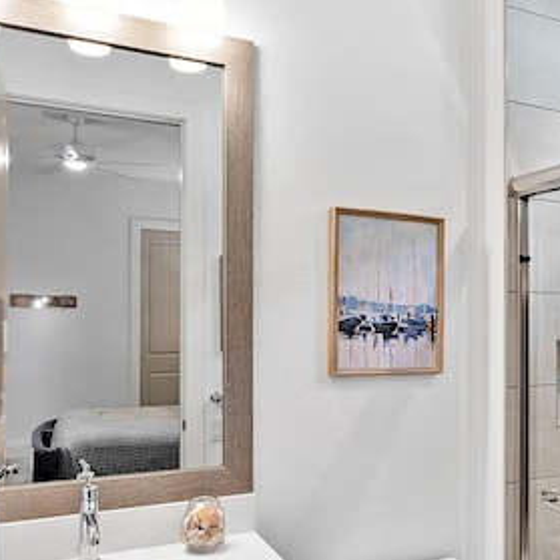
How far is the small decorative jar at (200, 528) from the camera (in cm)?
149.5
